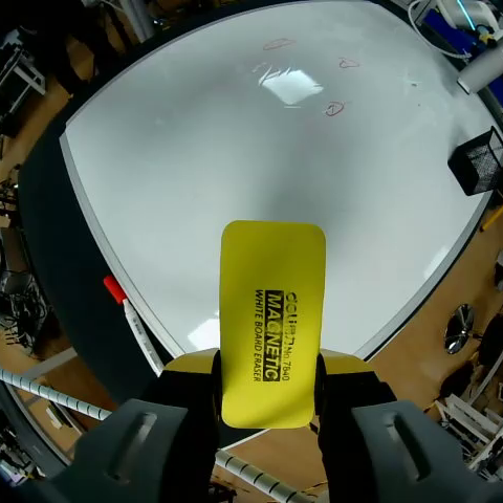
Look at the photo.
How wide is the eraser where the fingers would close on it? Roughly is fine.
Roughly 0.04 m
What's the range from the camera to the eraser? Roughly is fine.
Roughly 0.09 m
